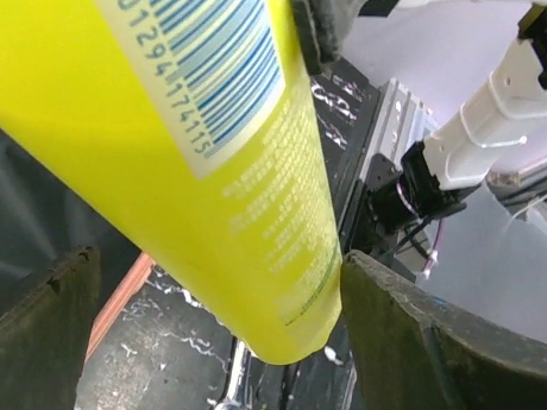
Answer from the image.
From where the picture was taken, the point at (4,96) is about 6 centimetres away.
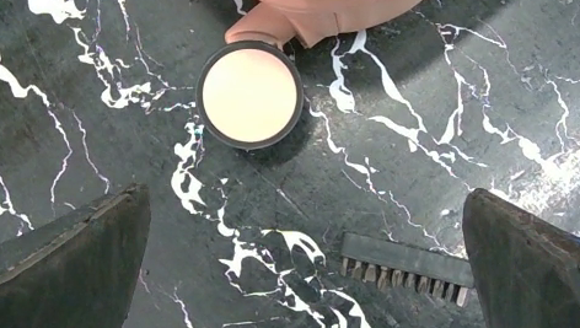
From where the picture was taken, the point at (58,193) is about 33 centimetres away.
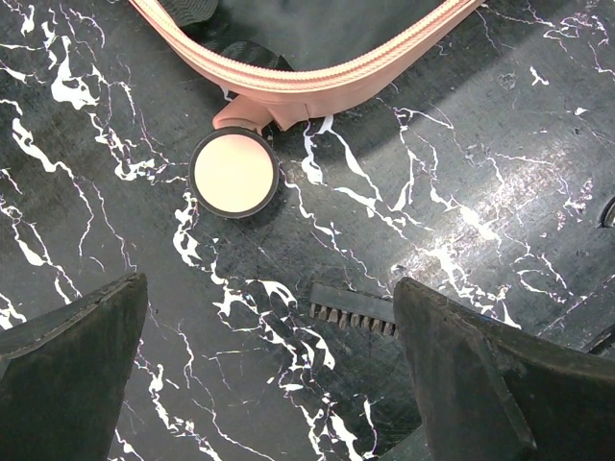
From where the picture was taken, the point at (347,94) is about 20 centimetres away.
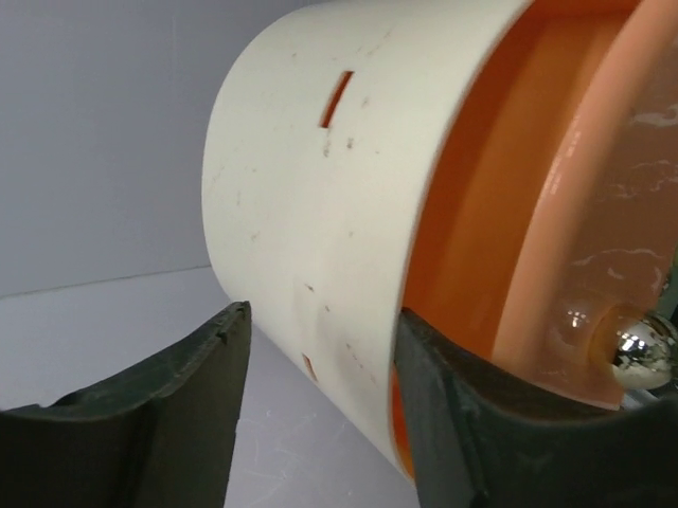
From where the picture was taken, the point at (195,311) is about 37 centimetres away.
